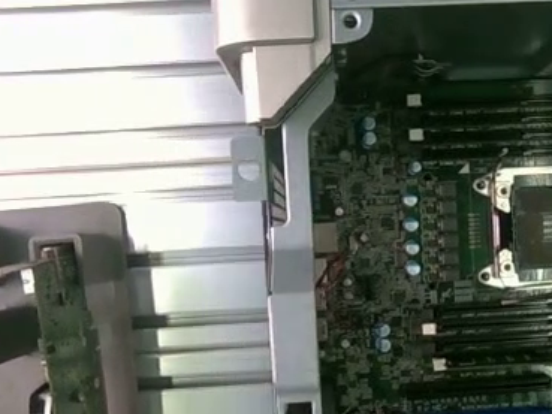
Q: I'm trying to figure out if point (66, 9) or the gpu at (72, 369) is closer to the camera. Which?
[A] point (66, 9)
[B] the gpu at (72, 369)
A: B
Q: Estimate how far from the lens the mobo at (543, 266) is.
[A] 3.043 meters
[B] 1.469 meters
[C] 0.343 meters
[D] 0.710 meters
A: C
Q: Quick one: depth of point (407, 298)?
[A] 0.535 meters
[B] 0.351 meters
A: B
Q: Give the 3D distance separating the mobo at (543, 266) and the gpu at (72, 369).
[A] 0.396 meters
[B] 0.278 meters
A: B
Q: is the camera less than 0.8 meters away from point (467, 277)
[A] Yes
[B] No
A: A
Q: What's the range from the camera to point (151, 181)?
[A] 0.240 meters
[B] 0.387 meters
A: B
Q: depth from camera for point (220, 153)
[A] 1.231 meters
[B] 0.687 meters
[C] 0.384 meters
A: C
